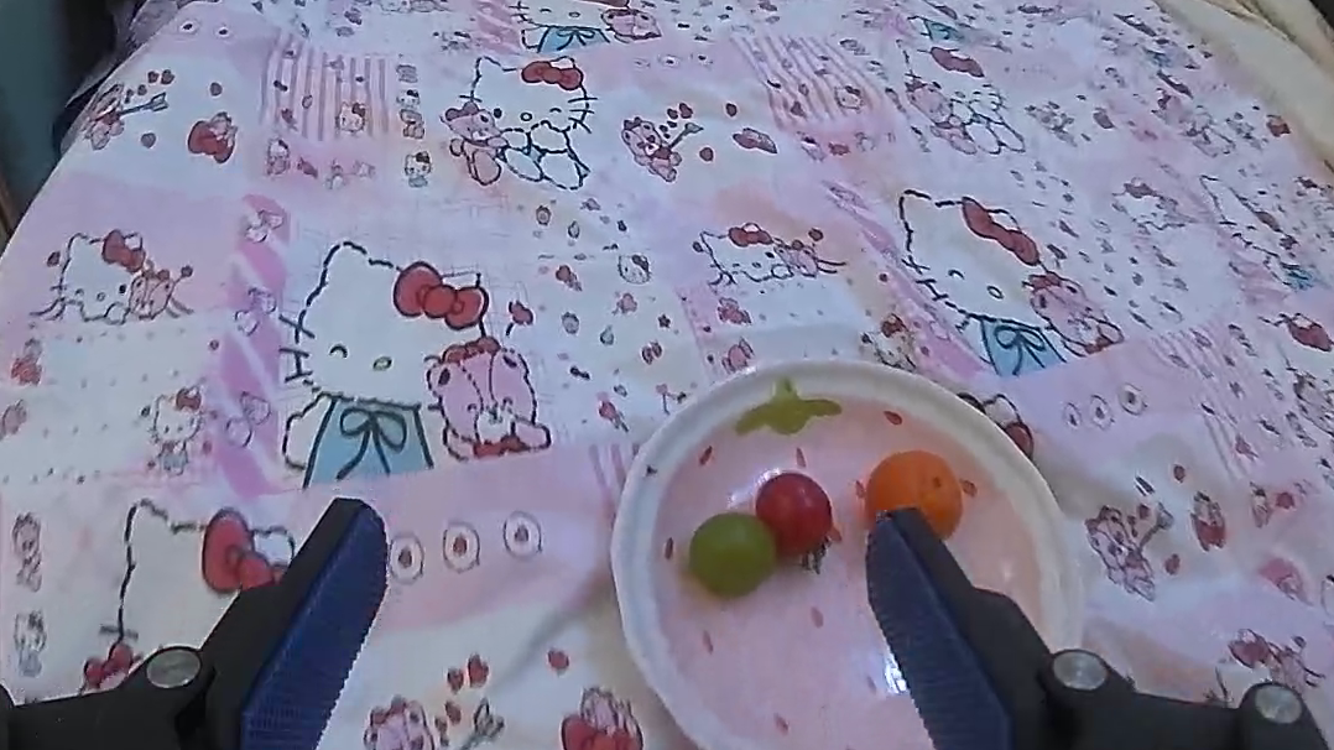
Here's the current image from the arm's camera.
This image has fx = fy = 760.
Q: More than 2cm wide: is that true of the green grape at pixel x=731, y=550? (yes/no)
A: Yes.
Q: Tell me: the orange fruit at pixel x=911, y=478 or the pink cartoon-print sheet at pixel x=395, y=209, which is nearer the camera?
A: It looks like the orange fruit is nearer.
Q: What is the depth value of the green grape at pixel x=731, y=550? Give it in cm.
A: Somewhere near 27.1cm.
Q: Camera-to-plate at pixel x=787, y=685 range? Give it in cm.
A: About 25.7cm from the camera.
